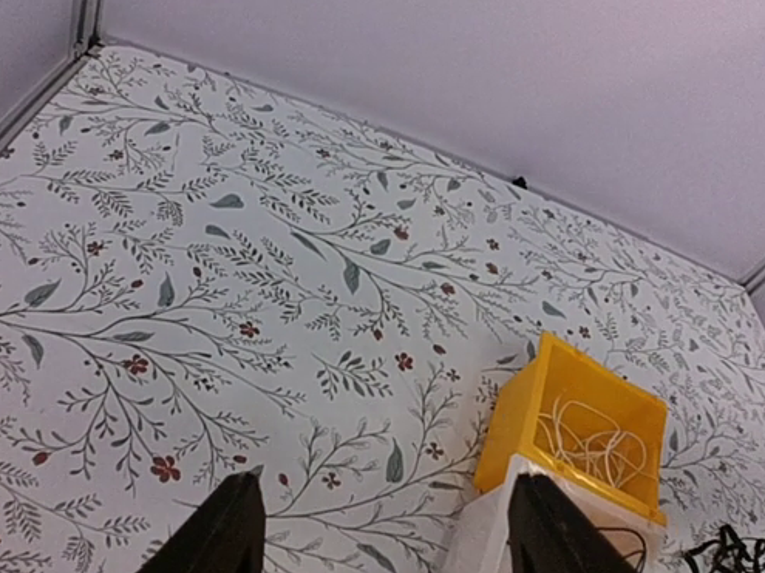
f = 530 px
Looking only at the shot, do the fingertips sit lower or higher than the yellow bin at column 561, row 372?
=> Lower.
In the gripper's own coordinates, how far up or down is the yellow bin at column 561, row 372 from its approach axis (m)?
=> Down: 0.185 metres.
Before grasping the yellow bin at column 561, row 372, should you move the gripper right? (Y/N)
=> Y.
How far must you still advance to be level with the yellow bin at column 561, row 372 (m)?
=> About 0.249 metres.
